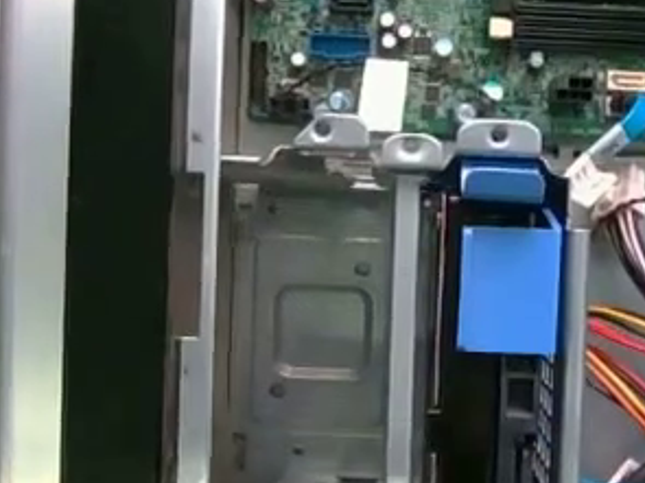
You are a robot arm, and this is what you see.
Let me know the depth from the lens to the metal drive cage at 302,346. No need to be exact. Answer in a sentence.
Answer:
The distance from the camera to the metal drive cage at 302,346 is 34 centimetres.
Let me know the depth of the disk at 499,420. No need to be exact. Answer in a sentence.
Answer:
The distance from the camera to the disk at 499,420 is 18 centimetres.
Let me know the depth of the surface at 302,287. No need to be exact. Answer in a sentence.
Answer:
The distance from the camera to the surface at 302,287 is 34 centimetres.
